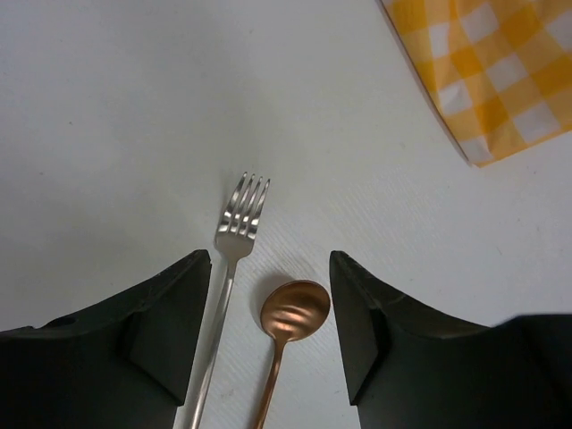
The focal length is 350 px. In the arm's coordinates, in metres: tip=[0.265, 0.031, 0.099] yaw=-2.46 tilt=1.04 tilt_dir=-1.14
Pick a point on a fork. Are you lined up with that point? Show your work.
Fork: pixel (243, 214)
Spot straight below the gripper: (227, 256)
Error right in the picture ≈ 0.009 m
Error up in the picture ≈ 0.027 m
Picture right, in the arm's axes = (cos(yaw), sin(yaw)) = (cos(-2.46), sin(-2.46)) = (-0.777, -0.630)
Picture up, in the arm's axes = (-sin(yaw), cos(yaw)) = (0.630, -0.777)
Move = error right · picture right + error up · picture up = 0.009 · (-0.777, -0.630) + 0.027 · (0.630, -0.777) = (0.010, -0.027) m
Goal = tip + move = (0.265, 0.031) + (0.010, -0.027) = (0.275, 0.004) m
Length of the move = √(0.010² + (-0.027)²) = 0.029 m
Lined up (within 0.02 m)? 0.029 ≥ 0.02, so no
